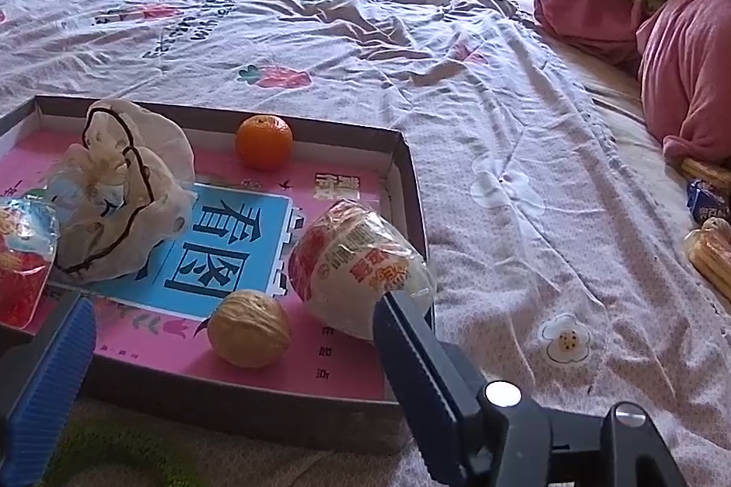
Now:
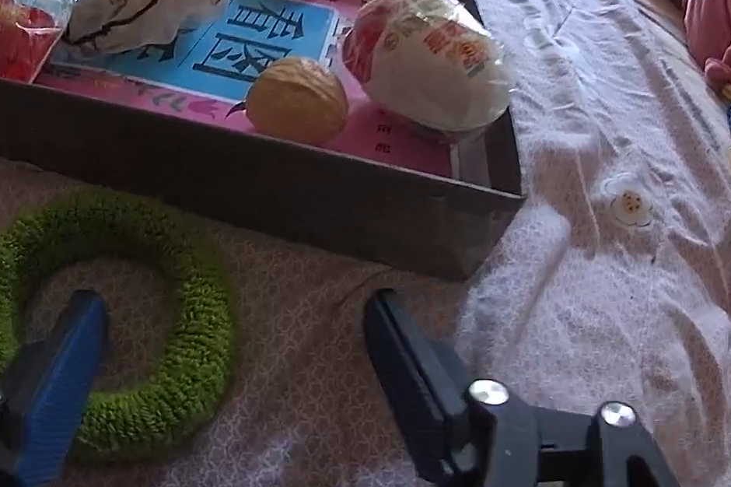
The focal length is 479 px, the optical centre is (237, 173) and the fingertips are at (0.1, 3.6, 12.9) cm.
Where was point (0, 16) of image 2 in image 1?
out of view
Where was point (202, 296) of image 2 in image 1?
out of view
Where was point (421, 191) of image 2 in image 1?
[346, 409]
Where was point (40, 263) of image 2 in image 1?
[60, 472]
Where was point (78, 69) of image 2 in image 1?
[68, 290]
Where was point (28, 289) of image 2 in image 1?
out of view
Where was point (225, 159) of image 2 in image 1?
[193, 393]
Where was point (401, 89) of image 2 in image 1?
[334, 309]
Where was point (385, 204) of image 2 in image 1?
[318, 418]
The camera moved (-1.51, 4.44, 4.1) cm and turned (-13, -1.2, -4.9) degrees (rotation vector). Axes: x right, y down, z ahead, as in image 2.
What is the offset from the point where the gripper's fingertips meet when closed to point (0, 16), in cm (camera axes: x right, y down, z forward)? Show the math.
In image 1: out of view, so can't triangulate
Estimated depth ≈ 15.3 cm
Right of the camera ≈ -8.7 cm
Down from the camera ≈ -5.7 cm
Offset = (right, down, depth) − fingertips = (-8.7, -5.7, 15.3) − (0.1, 3.6, 12.9) = (-8.8, -9.3, 2.4) cm
Between the fingers? no
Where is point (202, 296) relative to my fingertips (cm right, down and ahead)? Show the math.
In image 1: out of view, so can't triangulate
Estimated depth ≈ 11.5 cm
Right of the camera = (x − centre x) × depth / focal length = (202 − 237) × 11.5 / 479 = -0.8 cm
Down from the camera = (y − centre y) × depth / focal length = (296 − 173) × 11.5 / 479 = 3.0 cm
Offset = (right, down, depth) − fingertips = (-0.8, 3.0, 11.5) − (0.1, 3.6, 12.9) = (-0.9, -0.6, -1.4) cm
Between the fingers? yes
